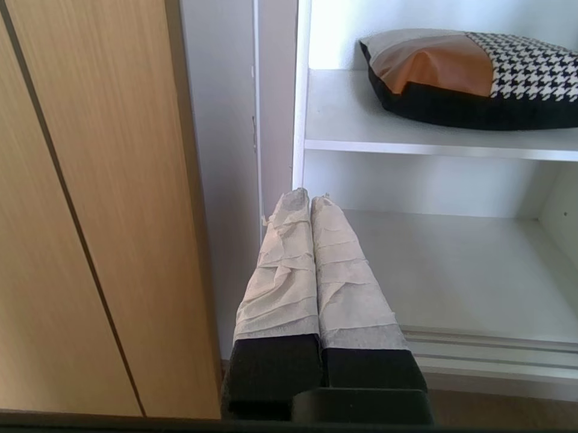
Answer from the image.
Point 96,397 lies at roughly 62.4 cm from the camera.
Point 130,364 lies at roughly 57.9 cm from the camera.
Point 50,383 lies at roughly 59.7 cm from the camera.
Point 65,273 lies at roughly 47.4 cm from the camera.
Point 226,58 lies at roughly 46.6 cm from the camera.
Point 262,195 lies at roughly 58.5 cm from the camera.
